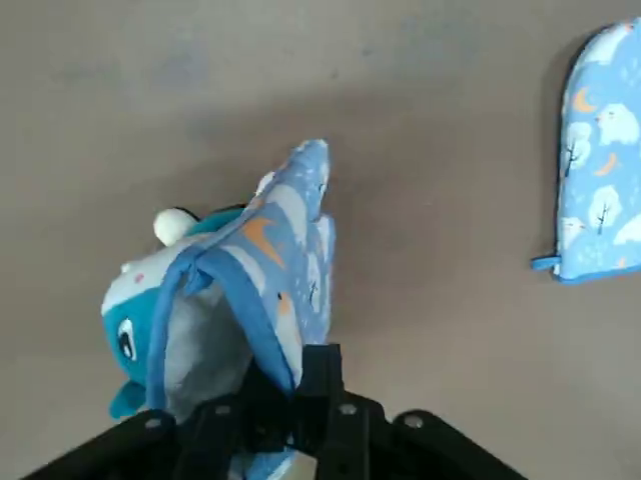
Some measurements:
**Question:** Point to a doll.
**Answer:** x=135, y=320

**Question:** distance from the spot at x=522, y=298 to the spot at x=56, y=83? Report lengths in centimeters.
**Answer:** Close to 52.0 centimeters.

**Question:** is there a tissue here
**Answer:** nope

